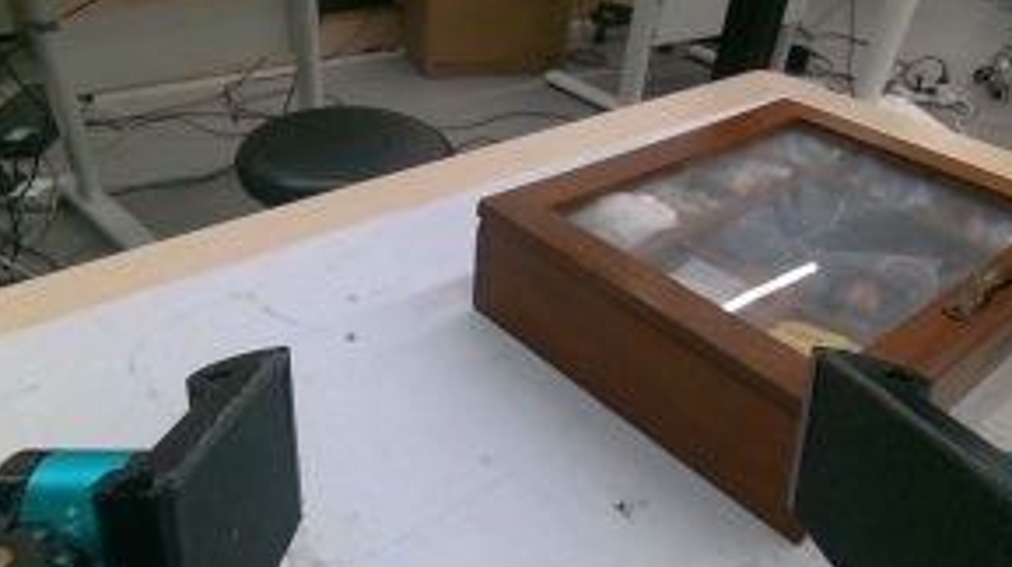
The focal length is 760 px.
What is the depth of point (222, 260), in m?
0.427
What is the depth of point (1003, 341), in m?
0.349
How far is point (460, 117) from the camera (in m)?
2.337
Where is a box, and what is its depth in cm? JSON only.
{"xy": [488, 15], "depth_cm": 249.9}
